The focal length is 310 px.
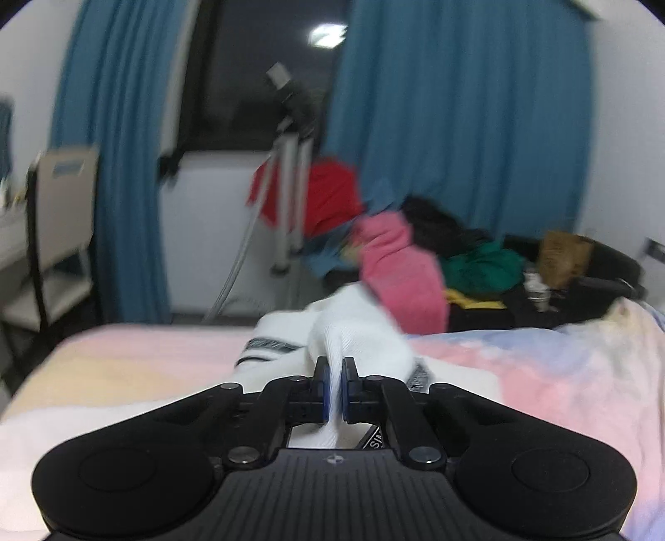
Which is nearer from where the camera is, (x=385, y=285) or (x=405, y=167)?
(x=385, y=285)

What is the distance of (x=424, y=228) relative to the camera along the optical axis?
4.105 ft

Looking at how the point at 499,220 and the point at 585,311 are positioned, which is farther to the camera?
the point at 499,220

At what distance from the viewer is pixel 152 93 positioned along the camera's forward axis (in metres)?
1.189

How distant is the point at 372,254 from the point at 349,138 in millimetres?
654

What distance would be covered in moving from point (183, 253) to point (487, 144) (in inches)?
72.56

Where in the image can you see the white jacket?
[357, 337]

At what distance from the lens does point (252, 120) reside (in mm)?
1494

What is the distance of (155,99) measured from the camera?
3.963 ft

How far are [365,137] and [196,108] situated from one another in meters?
0.998

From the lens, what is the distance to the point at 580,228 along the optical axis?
1655 millimetres

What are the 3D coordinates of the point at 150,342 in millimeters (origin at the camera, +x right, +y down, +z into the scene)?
(-213, 58, 310)

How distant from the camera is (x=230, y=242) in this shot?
5.362ft

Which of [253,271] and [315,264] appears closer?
[315,264]

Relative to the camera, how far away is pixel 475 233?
1.230 metres

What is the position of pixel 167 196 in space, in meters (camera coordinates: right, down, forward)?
(-0.954, -0.539, 1.523)

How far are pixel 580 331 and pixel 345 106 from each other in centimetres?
134.6

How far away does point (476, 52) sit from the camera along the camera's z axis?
122.2 centimetres
